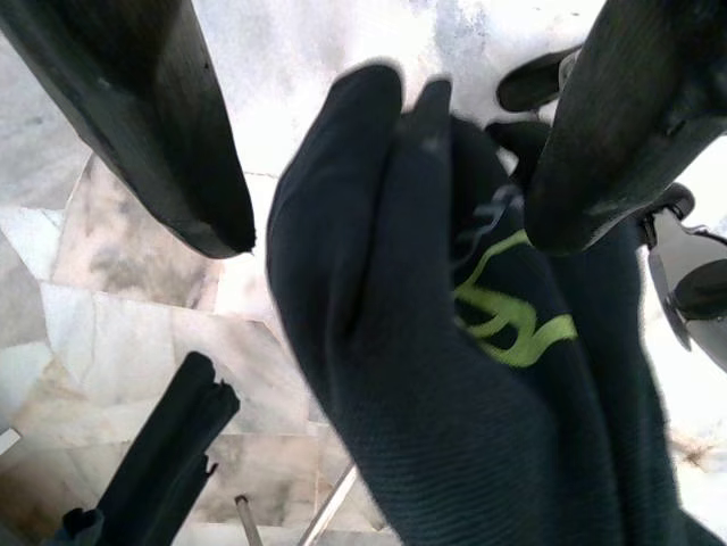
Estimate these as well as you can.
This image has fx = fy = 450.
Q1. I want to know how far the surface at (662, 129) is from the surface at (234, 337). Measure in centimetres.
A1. 92.7 centimeters.

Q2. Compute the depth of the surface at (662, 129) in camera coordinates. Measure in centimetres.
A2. 6.2 centimeters.

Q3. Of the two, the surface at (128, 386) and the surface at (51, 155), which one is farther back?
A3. The surface at (128, 386).

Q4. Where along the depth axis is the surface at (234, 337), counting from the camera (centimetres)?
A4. 92.7 centimeters.

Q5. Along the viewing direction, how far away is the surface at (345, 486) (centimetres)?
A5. 89.9 centimeters.

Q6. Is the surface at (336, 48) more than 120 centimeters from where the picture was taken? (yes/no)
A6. No.

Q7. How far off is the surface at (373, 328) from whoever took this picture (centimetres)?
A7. 8.2 centimeters.

